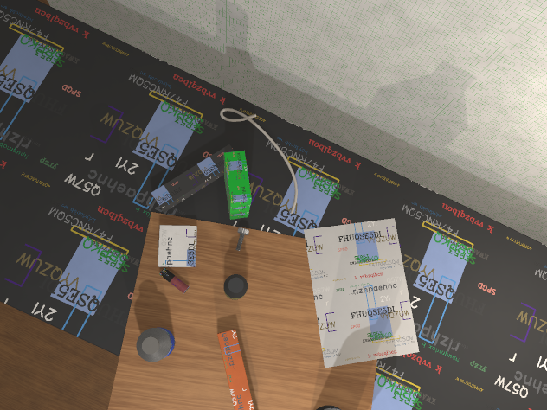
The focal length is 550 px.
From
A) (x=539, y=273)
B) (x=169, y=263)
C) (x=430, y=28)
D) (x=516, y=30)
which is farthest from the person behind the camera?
(x=539, y=273)

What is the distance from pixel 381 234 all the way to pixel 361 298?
0.493 feet

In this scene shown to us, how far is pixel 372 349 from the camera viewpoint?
117.5 cm

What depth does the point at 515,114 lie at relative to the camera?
42.18 inches

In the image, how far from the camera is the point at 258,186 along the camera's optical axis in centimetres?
123.2

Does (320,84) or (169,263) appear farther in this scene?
(320,84)

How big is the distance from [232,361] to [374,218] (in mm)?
439

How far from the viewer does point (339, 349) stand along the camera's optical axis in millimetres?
1169

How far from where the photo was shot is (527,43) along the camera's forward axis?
875mm

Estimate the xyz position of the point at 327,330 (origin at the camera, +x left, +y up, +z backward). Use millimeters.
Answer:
(-116, -269, -1175)

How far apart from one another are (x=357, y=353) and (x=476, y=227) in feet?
1.314

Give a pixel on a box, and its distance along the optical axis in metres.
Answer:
(237, 184), 1.036 metres

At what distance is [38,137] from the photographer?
3.985 ft

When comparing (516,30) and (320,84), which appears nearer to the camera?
(516,30)

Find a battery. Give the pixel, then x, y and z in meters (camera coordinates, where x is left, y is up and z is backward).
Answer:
(174, 280), at (0.204, -0.156, -1.154)

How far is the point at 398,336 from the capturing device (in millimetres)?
1185

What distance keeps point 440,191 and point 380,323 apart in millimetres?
571

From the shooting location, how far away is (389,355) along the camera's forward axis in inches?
46.24

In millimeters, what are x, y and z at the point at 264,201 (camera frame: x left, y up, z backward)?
(20, 9, -1226)
